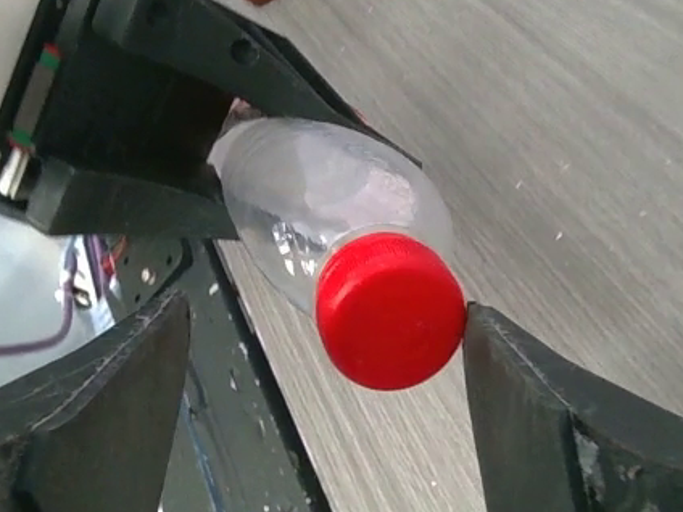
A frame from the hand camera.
Which is nearer the gripper, the bottle @ (339,213) or the red cap @ (390,298)? The red cap.
